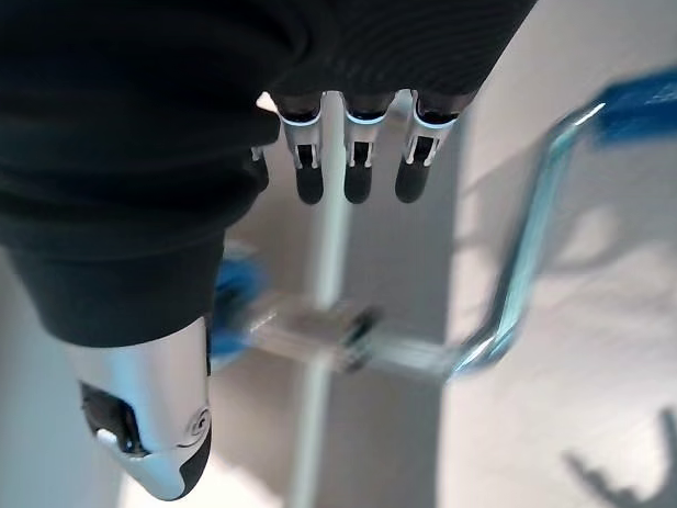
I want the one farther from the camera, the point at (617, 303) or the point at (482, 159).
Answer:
The point at (482, 159) is deeper.
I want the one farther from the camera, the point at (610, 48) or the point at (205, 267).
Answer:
The point at (610, 48) is deeper.
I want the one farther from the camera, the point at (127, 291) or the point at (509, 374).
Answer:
The point at (509, 374) is deeper.
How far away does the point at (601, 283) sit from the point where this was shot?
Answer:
I'd estimate 433 millimeters.
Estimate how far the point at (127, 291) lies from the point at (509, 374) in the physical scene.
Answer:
That's roughly 518 millimeters.
